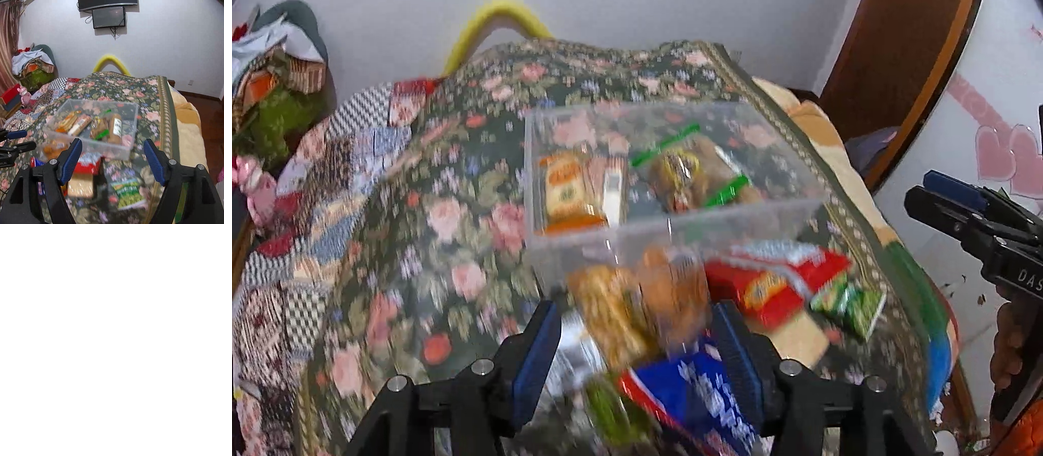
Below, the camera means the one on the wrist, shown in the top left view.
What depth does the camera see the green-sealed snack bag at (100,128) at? roughly 28.3 centimeters
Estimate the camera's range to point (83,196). roughly 15.4 centimeters
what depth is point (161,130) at roughly 29.9 centimeters
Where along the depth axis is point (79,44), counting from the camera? roughly 120.0 centimeters
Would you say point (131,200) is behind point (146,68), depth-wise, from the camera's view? no
